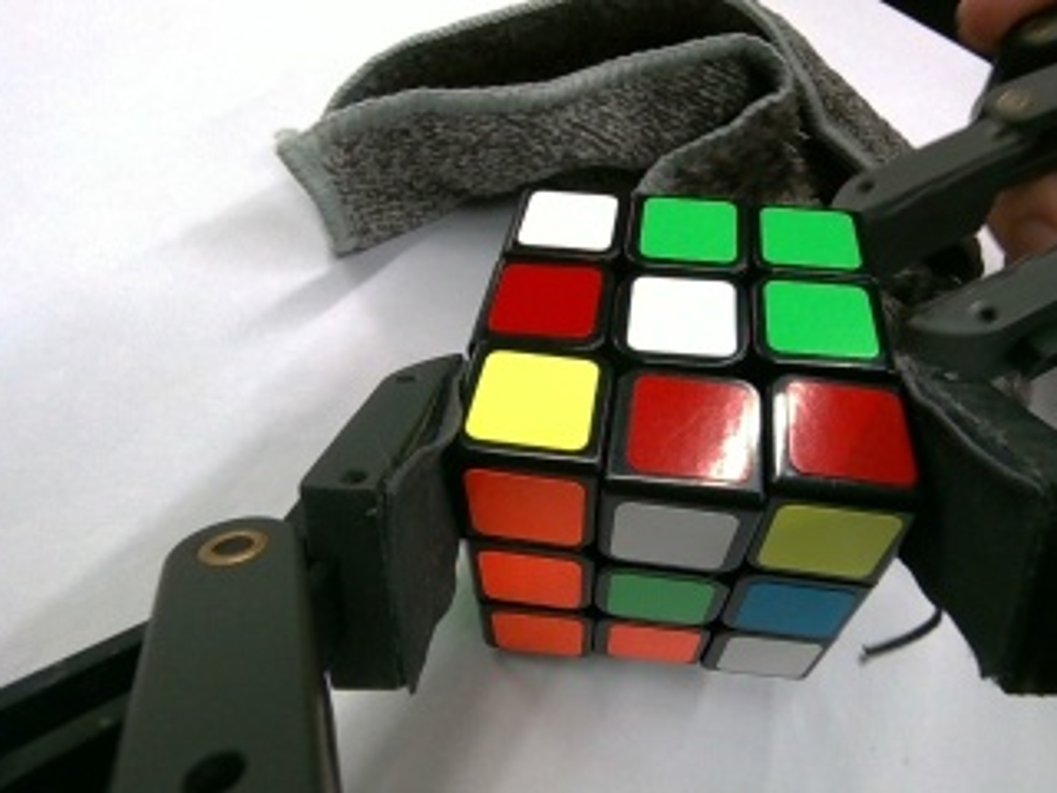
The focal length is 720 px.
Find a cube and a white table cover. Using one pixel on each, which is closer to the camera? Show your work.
Cube: pixel (685, 434), depth ≈ 8.4 cm
White table cover: pixel (80, 312), depth ≈ 13.7 cm
Depths: 8.4 < 13.7
Answer: cube
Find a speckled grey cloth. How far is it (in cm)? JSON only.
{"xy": [563, 100], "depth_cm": 16.0}
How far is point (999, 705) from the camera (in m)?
0.156
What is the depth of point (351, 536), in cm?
6.8
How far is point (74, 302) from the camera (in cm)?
13.7
